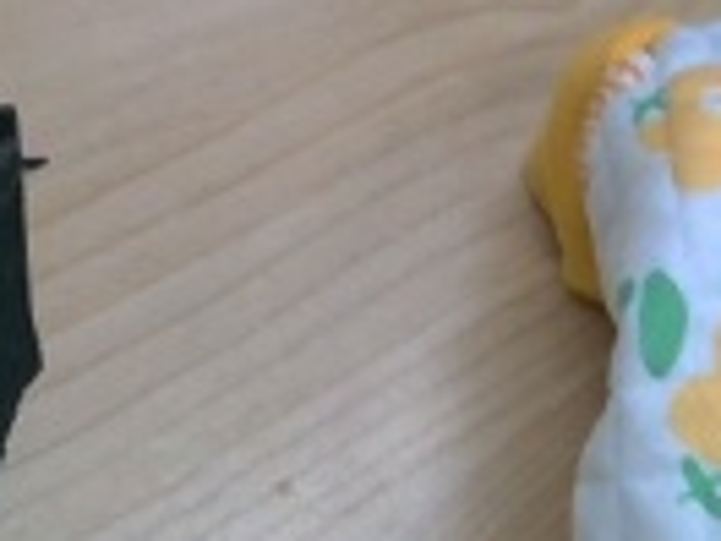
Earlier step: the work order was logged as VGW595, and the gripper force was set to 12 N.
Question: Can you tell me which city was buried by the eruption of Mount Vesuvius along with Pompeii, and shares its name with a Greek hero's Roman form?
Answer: Herculaneum, named after Hercules, was buried along with Pompeii in AD 79.

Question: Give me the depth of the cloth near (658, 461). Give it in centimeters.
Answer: The estimated depth of the cloth near (658, 461) from the camera is 16.0 cm.

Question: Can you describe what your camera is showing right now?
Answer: I see a pale wooden surface with a soft fabric item at the right edge, white or pale blue with yellow and green printed shapes and a yellow part at its upper left. A dark, angular piece pokes in at the left edge, possibly part of my gripper. The picture is rather blurry.

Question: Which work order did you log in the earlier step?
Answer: Work order VGW595.

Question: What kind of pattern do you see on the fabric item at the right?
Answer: It has green leaf-like shapes and yellow-orange blobs printed on a pale background.

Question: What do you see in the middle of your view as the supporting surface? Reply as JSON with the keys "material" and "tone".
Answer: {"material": "wood or wood-look", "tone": "light brown"}

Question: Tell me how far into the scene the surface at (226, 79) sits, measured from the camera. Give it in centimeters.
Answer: In this image, the depth of the surface at (226, 79) is roughly 24.7 cm.

